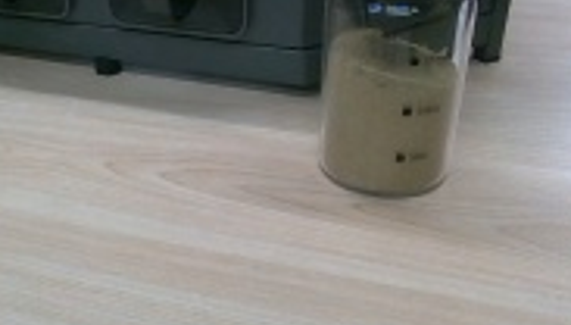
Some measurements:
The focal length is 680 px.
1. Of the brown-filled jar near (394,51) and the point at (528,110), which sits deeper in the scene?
The point at (528,110).
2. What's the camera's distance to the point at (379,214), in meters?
0.272 m.
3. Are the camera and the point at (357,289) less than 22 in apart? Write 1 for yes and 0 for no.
1
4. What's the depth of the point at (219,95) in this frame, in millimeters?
366 mm.
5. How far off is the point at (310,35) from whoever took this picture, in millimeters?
344 mm.
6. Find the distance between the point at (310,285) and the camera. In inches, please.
9.2 in.
